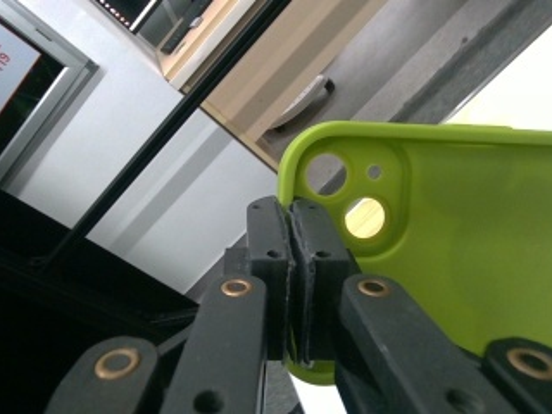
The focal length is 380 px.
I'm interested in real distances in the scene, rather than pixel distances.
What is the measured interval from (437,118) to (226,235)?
3.053ft

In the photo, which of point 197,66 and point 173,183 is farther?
point 173,183

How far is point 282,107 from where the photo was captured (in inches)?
56.55

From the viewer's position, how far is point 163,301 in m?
1.413

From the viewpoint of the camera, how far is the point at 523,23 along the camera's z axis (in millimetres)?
1354

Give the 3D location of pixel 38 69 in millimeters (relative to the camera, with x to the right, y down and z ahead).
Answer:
(-707, -409, 1054)

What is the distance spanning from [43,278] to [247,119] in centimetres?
87.2

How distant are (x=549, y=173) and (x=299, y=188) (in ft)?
0.232

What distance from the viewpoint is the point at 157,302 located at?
139.9 cm

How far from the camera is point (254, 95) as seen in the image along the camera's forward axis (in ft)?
4.504

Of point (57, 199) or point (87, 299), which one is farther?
point (57, 199)

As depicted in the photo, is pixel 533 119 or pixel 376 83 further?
pixel 376 83

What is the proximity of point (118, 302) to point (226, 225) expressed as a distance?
0.529m

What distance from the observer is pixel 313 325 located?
8.2 cm

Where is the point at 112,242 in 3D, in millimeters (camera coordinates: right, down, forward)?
(-651, 141, 1443)

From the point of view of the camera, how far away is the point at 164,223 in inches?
58.04

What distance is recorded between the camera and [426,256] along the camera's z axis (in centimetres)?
12.0
